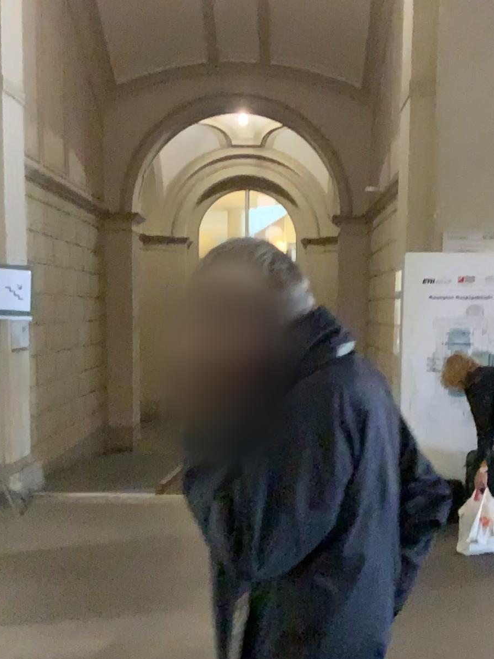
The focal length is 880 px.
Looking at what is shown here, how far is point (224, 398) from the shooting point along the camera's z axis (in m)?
1.48

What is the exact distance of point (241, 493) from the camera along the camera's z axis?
1.35 m

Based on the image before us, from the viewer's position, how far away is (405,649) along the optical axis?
12.7 feet

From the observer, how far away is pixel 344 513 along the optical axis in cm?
140

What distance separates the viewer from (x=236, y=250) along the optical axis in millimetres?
1520

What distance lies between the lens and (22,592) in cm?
458

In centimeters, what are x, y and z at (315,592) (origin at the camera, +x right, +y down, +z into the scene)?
(11, 43, 141)

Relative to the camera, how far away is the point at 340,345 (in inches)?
60.0

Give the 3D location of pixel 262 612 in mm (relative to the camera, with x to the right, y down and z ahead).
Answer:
(24, 473, 1434)

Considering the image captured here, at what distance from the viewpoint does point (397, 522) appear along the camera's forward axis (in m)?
1.56

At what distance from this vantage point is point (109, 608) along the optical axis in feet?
14.2

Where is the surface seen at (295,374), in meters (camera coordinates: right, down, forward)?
(0.08, 0.08, 1.49)
